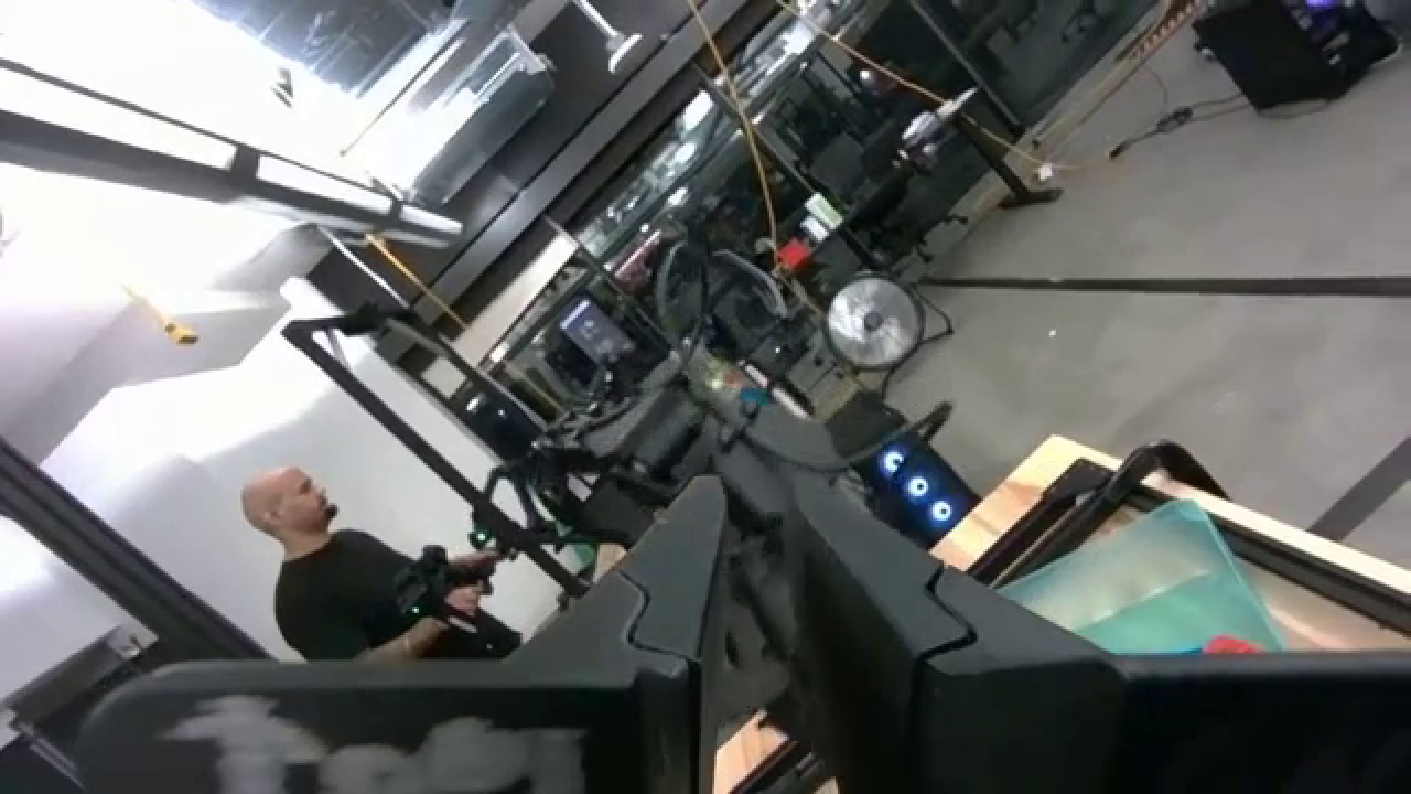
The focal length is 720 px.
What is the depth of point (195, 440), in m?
3.44
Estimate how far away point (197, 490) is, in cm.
338.7
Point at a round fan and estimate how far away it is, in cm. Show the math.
Location: (874, 327)
Opposite edges: (840, 356), (907, 289)
Span in the image = √((907 - 840)² + (356 - 289)²) = 95 px
True span ≈ 49.9 cm
Distance = focal length × true span / span in the image = 720 × 49.9 / 95 = 378.2 cm
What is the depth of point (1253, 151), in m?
2.85
